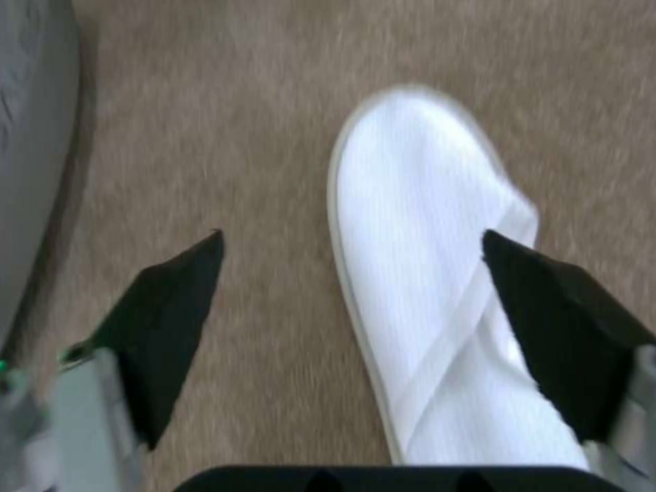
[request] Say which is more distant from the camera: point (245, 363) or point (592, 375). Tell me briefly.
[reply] I'd go with point (245, 363).
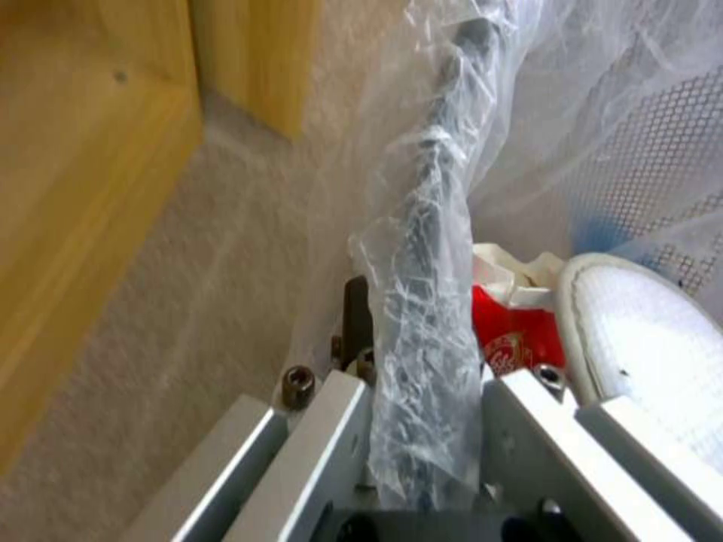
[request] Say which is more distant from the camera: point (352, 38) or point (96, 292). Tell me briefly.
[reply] I'd go with point (352, 38).
